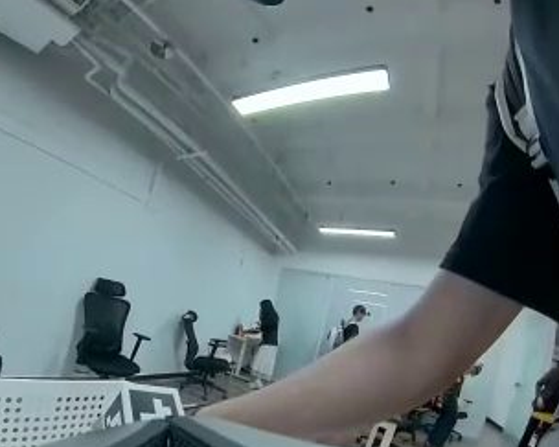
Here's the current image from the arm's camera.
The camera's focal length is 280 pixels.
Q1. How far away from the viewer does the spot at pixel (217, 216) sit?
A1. Roughly 174in from the viewpoint.

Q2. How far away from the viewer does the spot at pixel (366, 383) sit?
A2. Roughly 10in from the viewpoint.

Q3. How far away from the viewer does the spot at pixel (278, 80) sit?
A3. Roughly 126in from the viewpoint.

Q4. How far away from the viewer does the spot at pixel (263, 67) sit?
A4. Roughly 121in from the viewpoint.

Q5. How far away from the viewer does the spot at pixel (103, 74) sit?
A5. Roughly 83in from the viewpoint.

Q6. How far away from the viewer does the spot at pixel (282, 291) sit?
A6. Roughly 240in from the viewpoint.

